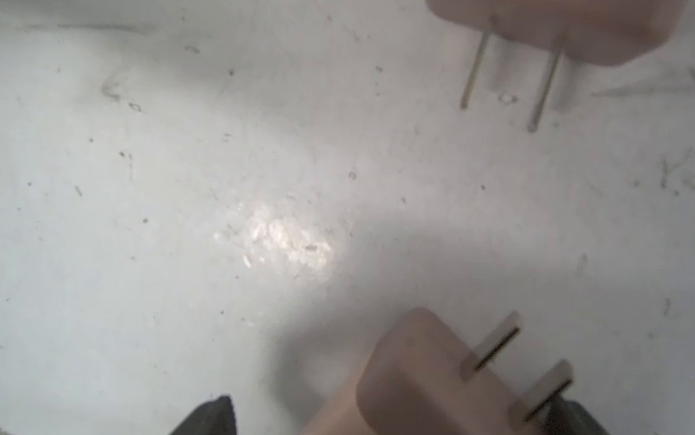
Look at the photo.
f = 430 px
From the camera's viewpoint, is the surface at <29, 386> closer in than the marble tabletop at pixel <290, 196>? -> no
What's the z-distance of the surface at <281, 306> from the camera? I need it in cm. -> 11.1
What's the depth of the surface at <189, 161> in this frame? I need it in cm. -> 11.1
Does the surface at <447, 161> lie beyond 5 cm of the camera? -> yes
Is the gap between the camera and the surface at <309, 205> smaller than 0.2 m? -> yes
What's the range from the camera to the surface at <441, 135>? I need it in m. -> 0.091
